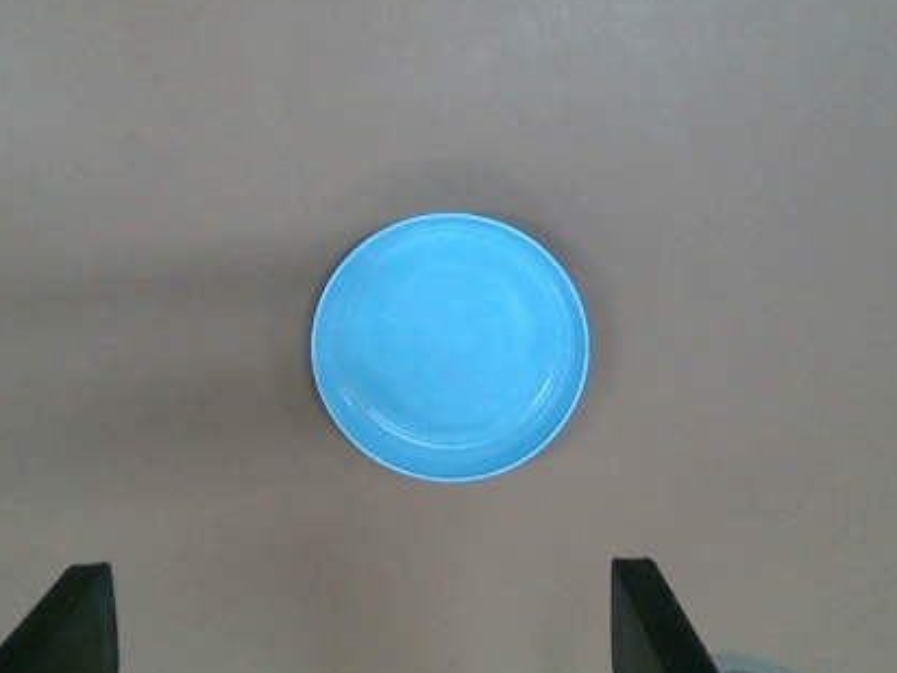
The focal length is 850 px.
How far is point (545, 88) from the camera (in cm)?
59.0
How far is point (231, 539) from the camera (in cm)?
66.3
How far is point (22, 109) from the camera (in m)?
0.611
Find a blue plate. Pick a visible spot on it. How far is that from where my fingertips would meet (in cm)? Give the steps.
Where the fingertips would meet: at (363, 576), depth ~ 16.4 cm
Blue plate: at (451, 347), depth ~ 61.9 cm
Ahead = object depth - fingertip depth = 61.9 - 16.4 = 45.5 cm
Right of the fingertips ~ 3.5 cm
Down from the fingertips ~ -0.2 cm
Distance = sqrt(ahead**2 + right**2 + down**2) = sqrt(45.5**2 + 3.5**2 + (-0.2)**2) = 45.6 cm
